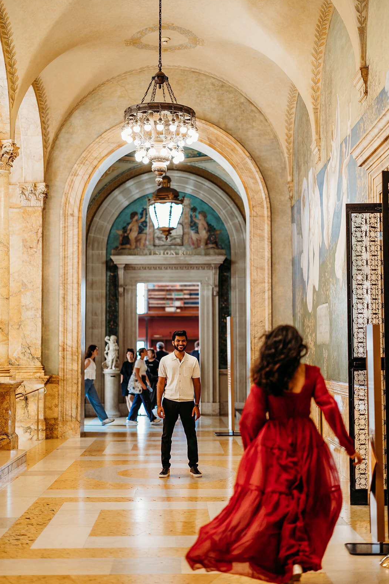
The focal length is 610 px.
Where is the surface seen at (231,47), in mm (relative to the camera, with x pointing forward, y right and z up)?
(9610, 586, 3841)

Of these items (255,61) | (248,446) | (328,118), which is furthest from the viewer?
(255,61)

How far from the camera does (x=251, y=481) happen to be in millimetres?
3254

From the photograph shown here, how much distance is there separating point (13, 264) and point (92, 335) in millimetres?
4637

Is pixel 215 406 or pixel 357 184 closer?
pixel 357 184

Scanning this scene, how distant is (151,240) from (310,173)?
6706mm

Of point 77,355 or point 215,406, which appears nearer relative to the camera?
point 77,355

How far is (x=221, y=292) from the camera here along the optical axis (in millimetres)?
15078

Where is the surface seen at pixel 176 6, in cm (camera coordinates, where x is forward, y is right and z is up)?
(872, -25, 407)

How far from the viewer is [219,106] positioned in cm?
1083

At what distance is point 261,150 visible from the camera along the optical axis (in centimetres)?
1079

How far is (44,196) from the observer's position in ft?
33.8

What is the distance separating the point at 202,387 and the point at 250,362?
4390 mm

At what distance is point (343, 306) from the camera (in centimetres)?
710

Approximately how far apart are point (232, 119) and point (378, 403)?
7.70 m

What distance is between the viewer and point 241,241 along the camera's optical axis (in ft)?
49.6

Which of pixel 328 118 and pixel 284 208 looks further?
pixel 284 208

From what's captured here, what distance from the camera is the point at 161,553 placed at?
4156 millimetres

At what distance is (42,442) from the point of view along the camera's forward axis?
9.62 m

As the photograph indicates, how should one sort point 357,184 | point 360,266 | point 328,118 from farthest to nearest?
point 328,118 > point 357,184 > point 360,266

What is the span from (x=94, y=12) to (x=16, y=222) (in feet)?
12.0

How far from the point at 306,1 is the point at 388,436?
576 cm

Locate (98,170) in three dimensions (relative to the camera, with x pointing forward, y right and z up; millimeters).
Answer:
(10832, -1701, 2143)
